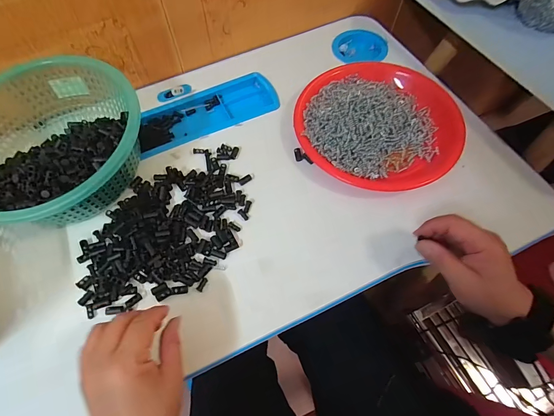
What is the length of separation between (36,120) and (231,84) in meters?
0.301

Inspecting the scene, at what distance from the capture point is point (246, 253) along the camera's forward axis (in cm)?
38.2

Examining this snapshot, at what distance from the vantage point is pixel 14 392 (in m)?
0.316

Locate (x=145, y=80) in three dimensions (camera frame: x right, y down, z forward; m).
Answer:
(-0.217, -0.210, 0.509)

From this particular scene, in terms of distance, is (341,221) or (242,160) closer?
(341,221)

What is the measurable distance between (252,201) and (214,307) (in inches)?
5.55

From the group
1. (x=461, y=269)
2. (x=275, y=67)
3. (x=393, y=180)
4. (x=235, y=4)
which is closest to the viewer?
(x=461, y=269)

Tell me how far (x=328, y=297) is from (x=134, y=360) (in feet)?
0.711

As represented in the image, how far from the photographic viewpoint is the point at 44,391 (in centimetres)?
31.5

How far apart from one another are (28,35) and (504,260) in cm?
61.0

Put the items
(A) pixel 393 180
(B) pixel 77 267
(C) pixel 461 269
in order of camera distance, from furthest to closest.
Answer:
1. (A) pixel 393 180
2. (B) pixel 77 267
3. (C) pixel 461 269

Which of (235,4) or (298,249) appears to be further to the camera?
(235,4)

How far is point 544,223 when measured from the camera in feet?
1.415

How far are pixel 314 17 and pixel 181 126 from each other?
33.5 centimetres

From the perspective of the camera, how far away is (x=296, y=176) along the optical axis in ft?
1.387

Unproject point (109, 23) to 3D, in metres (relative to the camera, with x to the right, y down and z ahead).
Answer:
(-0.233, -0.255, 0.425)

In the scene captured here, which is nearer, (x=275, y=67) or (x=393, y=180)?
(x=393, y=180)

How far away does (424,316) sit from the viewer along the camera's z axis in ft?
2.707

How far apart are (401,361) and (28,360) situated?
0.512 meters

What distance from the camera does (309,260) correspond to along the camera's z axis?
388mm

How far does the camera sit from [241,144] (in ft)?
1.499

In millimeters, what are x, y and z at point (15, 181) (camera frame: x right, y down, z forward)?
(-298, -31, 344)

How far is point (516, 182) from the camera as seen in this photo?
0.432 meters
